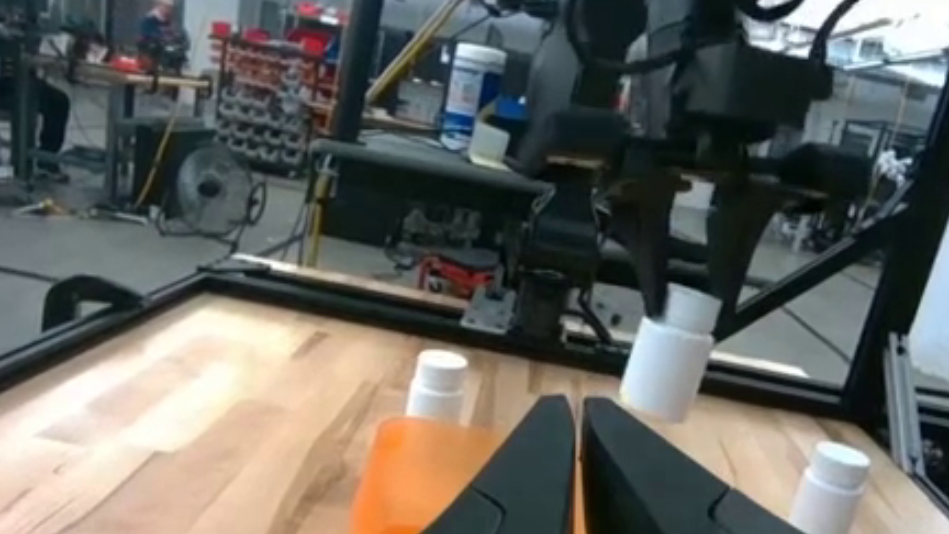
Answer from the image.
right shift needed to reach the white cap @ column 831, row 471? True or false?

true

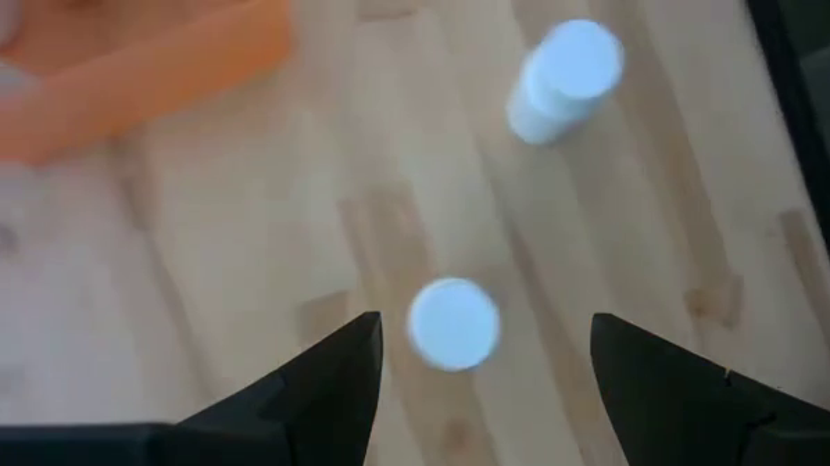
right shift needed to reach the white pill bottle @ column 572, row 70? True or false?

true

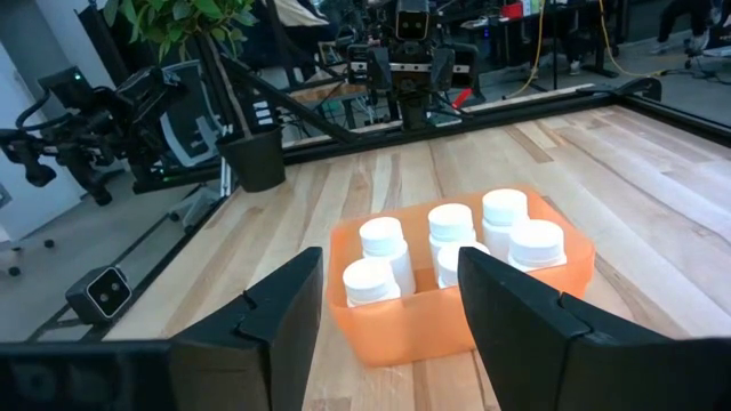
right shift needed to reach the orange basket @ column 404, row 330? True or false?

true

